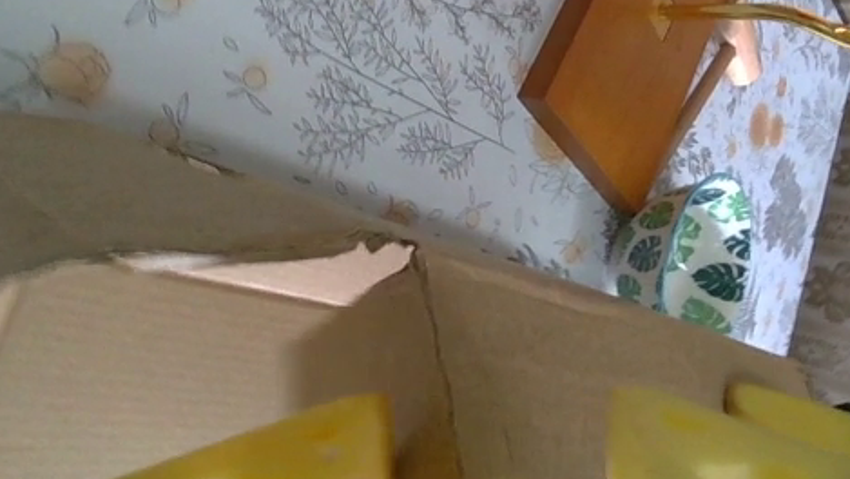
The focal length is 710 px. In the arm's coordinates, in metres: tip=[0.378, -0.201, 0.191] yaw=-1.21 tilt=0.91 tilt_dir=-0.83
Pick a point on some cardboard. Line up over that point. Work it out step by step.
Cardboard: at (80, 369)
Spot straight below the gripper: (491, 420)
Gap right in the image ≈ 0.008 m, ignoring height (the point only appears left of the landing spot because of the viewpoint)
Gap up in the image ≈ -0.047 m, ignoring height (the point only appears above the landing spot because of the viewpoint)
Image right, in the arm's axes = (cos(yaw), sin(yaw)) = (cos(-1.21), sin(-1.21)) = (0.353, -0.936)
Image up, in the arm's axes = (-sin(yaw), cos(yaw)) = (0.936, 0.353)
Move = gap right × image right + gap up × image up = 0.008 × (0.353, -0.936) + (-0.047) × (0.936, 0.353) = (-0.041, -0.024) m
New position = tip + move = (0.378, -0.201) + (-0.041, -0.024) = (0.337, -0.225) m
Length of the move = √((-0.041)² + (-0.024)²) = 0.048 m
Already lined up (within 0.02 m)? 0.048 ≥ 0.02, so no
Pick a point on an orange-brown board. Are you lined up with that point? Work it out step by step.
Orange-brown board: at (609, 82)
Spot straight below the gripper: (491, 420)
Gap right in the image ≈ 0.272 m
Gap up in the image ≈ 0.034 m
Image right, in the arm's axes = (cos(yaw), sin(yaw)) = (cos(-1.21), sin(-1.21)) = (0.353, -0.936)
Image up, in the arm's axes = (-sin(yaw), cos(yaw)) = (0.936, 0.353)
Move = gap right × image right + gap up × image up = 0.272 × (0.353, -0.936) + 0.034 × (0.936, 0.353) = (0.128, -0.243) m
New position = tip + move = (0.378, -0.201) + (0.128, -0.243) = (0.506, -0.444) m
Length of the move = √(0.128² + (-0.243)²) = 0.275 m
Lined up (within 0.02 m)? 0.275 ≥ 0.02, so no
